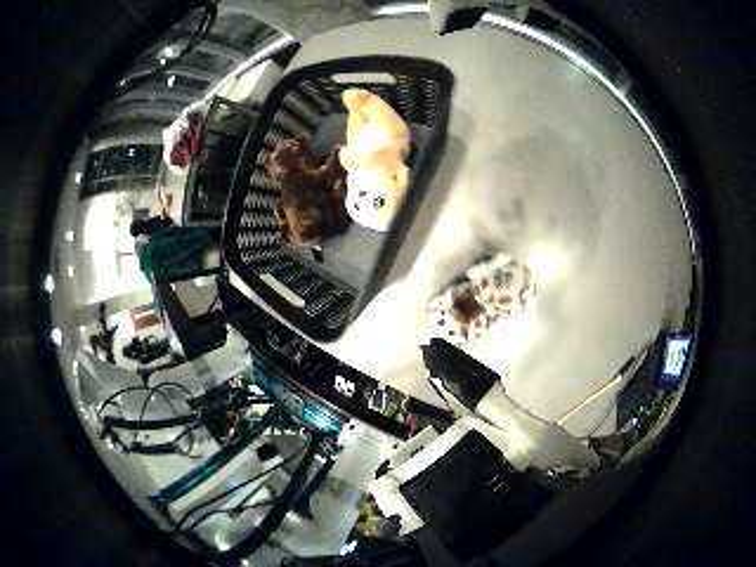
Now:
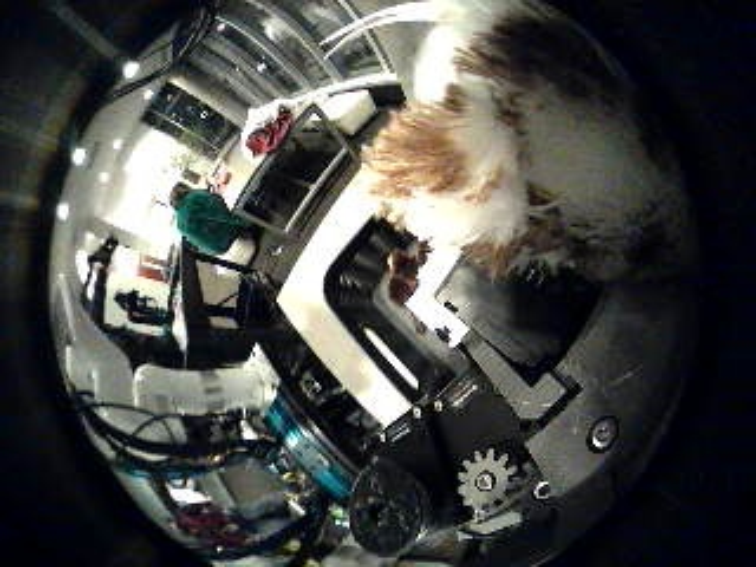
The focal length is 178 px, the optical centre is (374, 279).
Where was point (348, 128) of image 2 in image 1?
[258, 100]
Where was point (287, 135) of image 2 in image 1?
[202, 136]
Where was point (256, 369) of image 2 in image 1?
[234, 343]
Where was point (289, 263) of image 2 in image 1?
hidden
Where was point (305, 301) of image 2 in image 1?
hidden
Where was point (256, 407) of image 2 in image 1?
[245, 374]
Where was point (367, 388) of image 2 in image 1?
hidden
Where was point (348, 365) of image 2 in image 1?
hidden
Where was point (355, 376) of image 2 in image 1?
hidden
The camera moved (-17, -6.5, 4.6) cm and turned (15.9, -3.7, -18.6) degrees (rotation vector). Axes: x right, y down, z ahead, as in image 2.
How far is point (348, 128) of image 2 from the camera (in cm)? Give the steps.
Same point in image 1: (258, 100)
Lens distortion: too large to triangulate
Estimated depth ≈ 140.8 cm
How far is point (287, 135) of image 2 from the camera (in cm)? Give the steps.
Same point in image 1: (202, 136)
Lens distortion: too large to triangulate
Estimated depth ≈ 89.5 cm
